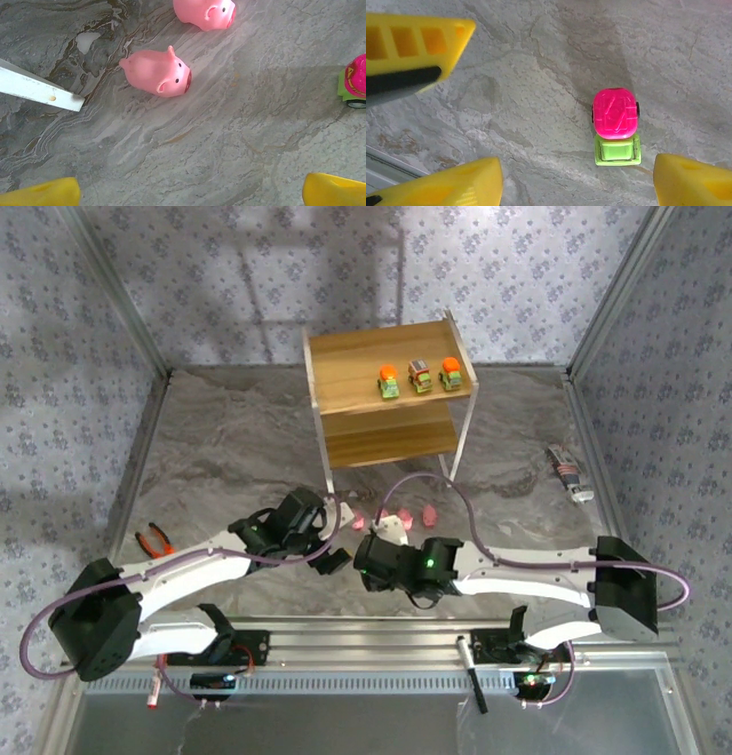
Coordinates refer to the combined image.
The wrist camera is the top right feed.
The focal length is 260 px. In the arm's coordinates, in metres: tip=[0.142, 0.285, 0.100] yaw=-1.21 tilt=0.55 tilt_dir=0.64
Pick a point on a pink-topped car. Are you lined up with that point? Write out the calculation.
Pink-topped car: at (615, 130)
Spot straight below the gripper: (594, 138)
Error right in the image: about 0.013 m
Error up in the image: about 0.007 m
Image right, in the arm's axes = (cos(yaw), sin(yaw)) = (cos(-1.21), sin(-1.21)) = (0.353, -0.936)
Image up, in the arm's axes = (-sin(yaw), cos(yaw)) = (0.936, 0.353)
Move = error right * image right + error up * image up = 0.013 * (0.353, -0.936) + 0.007 * (0.936, 0.353) = (0.011, -0.010) m
Target = tip + move = (0.142, 0.285) + (0.011, -0.010) = (0.153, 0.275) m
Distance to move = sqrt(0.011^2 + (-0.010)^2) = 0.015 m
Lined up (within 0.02 m)? 0.015 < 0.02, so yes
